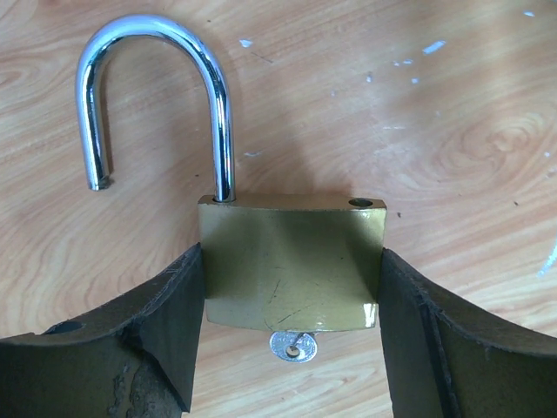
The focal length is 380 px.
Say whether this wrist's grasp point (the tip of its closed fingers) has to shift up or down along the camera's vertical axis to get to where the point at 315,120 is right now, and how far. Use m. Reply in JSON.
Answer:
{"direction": "up", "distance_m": 0.053}

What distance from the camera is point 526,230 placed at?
0.162 m

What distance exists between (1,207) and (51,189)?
21 mm

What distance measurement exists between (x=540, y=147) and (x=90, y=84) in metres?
0.177

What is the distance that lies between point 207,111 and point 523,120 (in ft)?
0.415

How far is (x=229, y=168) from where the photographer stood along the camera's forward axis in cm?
13.9

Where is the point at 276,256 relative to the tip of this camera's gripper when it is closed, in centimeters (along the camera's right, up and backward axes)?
(-0.7, 0.2, 1.5)

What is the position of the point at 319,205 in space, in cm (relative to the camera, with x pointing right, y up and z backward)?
(1.5, 0.1, -13.3)

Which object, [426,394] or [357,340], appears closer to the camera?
[426,394]

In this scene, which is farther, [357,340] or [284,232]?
[357,340]

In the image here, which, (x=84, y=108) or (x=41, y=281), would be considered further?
(x=41, y=281)

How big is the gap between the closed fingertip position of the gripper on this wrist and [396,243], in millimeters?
46

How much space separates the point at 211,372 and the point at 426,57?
163 mm

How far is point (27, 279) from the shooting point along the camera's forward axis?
15.9 cm

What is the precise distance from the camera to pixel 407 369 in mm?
101

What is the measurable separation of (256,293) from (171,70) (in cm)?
8.6

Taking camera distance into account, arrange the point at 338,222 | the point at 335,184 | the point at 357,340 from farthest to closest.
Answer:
the point at 357,340 → the point at 335,184 → the point at 338,222

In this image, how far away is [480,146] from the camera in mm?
150

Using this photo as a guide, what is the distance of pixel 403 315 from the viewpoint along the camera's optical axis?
0.349 ft

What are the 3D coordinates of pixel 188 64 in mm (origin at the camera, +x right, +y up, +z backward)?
(-32, 52, -137)

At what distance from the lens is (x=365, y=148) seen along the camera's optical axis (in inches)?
5.85

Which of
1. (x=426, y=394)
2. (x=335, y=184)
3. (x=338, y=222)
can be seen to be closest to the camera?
(x=426, y=394)

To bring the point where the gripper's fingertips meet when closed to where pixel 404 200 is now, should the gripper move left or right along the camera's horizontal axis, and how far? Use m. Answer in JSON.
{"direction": "right", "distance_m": 0.046}

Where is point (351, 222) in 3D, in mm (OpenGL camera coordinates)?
(25, -5, -129)

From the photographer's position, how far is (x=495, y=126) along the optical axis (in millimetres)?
148

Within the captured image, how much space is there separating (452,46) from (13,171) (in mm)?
172

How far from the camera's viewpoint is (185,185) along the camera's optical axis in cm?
15.0
